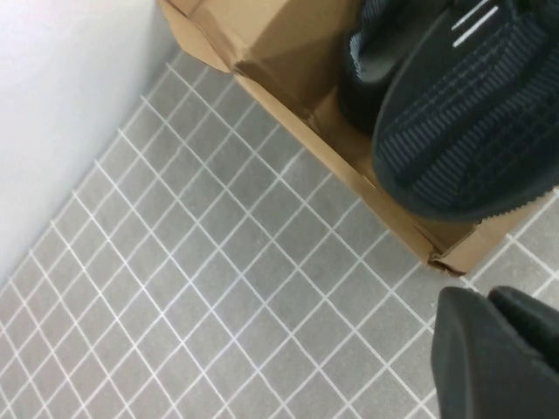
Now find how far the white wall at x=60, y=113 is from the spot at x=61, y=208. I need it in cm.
13.8 centimetres
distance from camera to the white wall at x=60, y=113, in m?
0.577 metres
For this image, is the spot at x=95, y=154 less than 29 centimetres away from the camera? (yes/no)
no
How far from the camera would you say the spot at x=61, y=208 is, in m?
0.666 metres
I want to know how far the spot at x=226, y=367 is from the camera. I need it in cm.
52.3 centimetres
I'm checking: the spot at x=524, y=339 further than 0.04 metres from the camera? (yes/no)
yes
